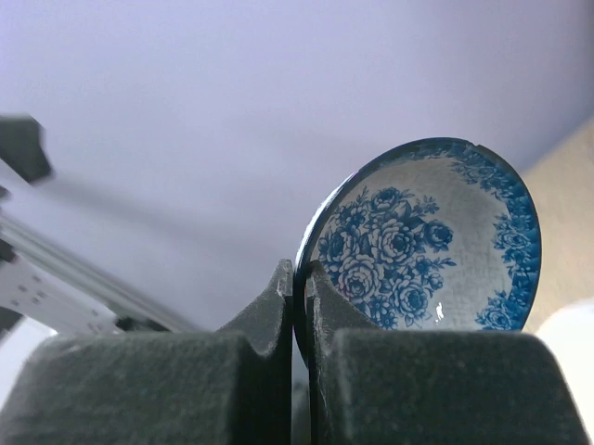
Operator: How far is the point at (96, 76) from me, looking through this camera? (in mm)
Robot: 543 mm
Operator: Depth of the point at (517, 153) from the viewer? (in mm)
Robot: 559 mm
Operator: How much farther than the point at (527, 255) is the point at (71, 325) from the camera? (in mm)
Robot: 313 mm
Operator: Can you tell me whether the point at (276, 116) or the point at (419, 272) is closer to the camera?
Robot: the point at (419, 272)
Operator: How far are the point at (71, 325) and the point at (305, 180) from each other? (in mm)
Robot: 397 mm
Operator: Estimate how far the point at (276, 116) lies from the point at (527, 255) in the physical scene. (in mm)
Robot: 450 mm
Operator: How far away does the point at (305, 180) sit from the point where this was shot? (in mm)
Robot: 603 mm
